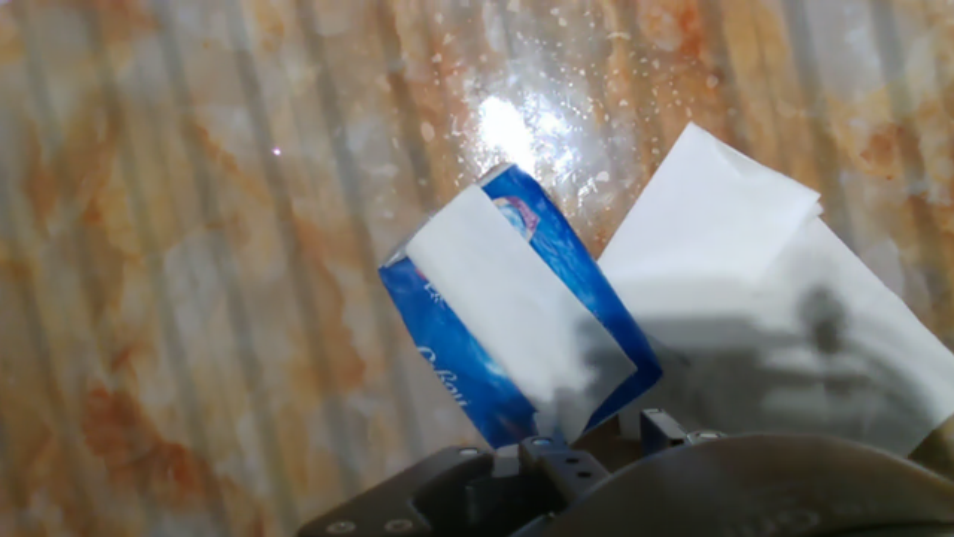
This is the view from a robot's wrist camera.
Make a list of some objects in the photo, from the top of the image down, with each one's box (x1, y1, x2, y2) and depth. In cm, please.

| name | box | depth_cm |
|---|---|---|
| white paper tissue | [599, 124, 954, 455] | 38.9 |
| white paper tissue | [405, 185, 636, 440] | 35.3 |

